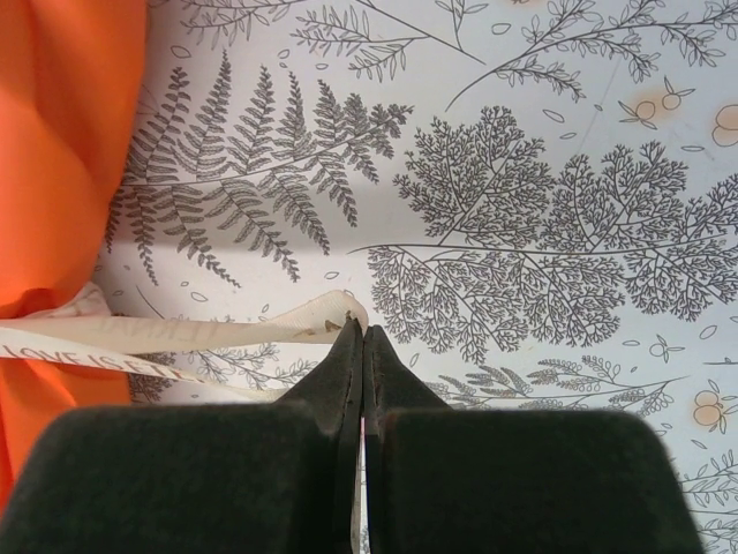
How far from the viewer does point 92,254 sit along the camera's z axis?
0.587ft

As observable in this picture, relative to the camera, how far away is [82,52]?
15.3 centimetres

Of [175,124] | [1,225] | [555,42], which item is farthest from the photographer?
[175,124]

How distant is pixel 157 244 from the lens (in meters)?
0.216

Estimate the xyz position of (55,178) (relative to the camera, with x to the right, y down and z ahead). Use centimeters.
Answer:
(-10.8, -3.3, 15.4)

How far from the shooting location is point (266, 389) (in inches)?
8.86

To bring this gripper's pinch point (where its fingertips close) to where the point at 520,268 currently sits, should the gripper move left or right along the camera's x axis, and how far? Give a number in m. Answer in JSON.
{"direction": "right", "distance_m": 0.065}

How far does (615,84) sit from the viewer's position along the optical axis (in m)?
0.170

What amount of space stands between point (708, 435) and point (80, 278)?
0.884ft

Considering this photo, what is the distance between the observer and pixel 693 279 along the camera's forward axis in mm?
181

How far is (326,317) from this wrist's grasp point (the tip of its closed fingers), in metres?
0.023

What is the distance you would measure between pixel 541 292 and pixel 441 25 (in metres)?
0.115

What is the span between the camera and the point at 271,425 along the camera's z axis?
34 mm

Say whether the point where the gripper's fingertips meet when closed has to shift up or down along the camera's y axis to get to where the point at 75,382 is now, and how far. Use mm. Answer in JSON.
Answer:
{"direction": "down", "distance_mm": 24}

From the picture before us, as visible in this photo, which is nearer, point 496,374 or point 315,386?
point 315,386

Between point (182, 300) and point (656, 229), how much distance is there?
0.697 feet

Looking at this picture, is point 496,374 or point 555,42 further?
point 496,374

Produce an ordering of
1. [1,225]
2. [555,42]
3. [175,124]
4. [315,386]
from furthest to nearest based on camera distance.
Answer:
[175,124], [555,42], [1,225], [315,386]

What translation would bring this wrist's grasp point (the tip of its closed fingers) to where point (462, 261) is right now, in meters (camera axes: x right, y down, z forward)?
(0.041, -0.025, 0.045)

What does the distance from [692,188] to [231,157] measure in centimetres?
18.9

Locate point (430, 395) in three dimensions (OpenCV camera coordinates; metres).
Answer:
(0.012, 0.023, 0.088)

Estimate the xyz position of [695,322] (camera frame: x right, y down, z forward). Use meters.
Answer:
(0.134, 0.019, 0.185)

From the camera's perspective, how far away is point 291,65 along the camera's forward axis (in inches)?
7.40

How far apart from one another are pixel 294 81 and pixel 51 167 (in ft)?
0.315

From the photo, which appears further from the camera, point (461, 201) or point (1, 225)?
point (461, 201)

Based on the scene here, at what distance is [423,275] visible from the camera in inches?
7.83

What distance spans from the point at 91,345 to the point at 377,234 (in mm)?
119
